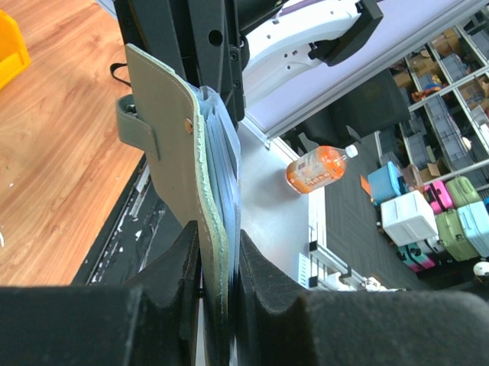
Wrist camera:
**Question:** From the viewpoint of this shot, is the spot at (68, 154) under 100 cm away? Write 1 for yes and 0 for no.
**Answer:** 1

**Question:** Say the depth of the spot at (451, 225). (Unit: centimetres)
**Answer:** 389.8 cm or so.

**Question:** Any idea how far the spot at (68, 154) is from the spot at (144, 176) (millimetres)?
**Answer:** I get 140 mm.

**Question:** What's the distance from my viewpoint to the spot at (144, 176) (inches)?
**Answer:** The spot at (144, 176) sits about 23.8 in away.

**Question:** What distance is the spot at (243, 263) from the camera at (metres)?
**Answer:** Somewhere near 0.097 m.

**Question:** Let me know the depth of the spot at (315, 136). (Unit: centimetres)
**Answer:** The depth is 249.5 cm.

